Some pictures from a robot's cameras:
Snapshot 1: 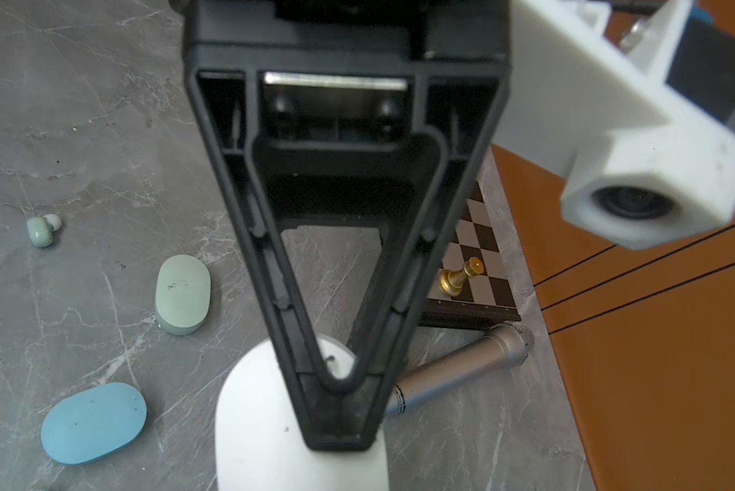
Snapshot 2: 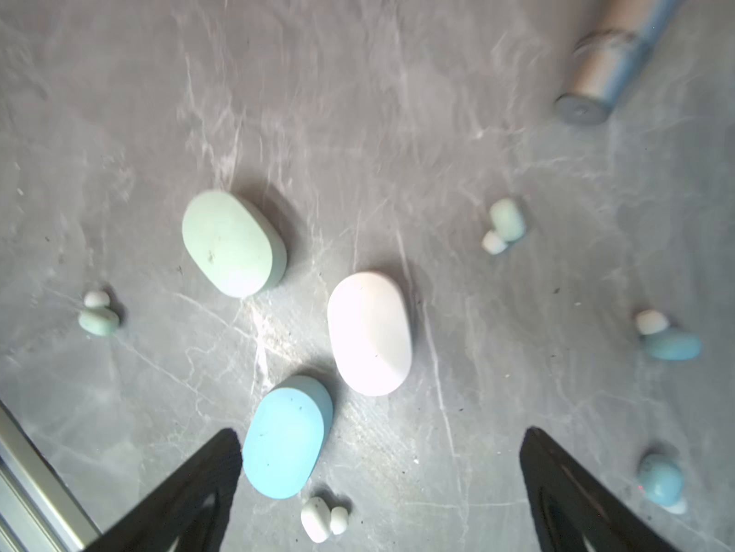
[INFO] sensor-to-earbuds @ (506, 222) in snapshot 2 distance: 6.2 inches
